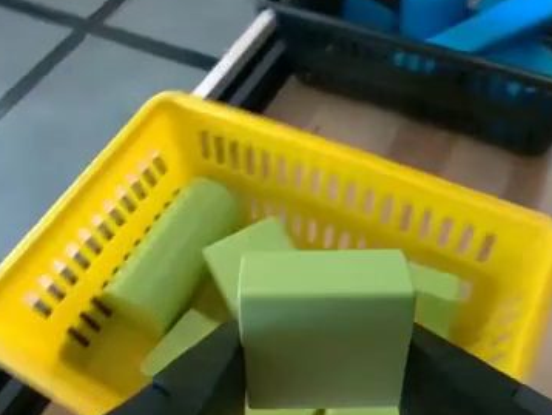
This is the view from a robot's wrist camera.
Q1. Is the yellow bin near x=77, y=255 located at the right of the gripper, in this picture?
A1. No

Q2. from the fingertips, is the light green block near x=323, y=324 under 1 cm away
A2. No

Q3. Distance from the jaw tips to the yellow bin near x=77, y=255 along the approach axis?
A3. Roughly 7.1 cm

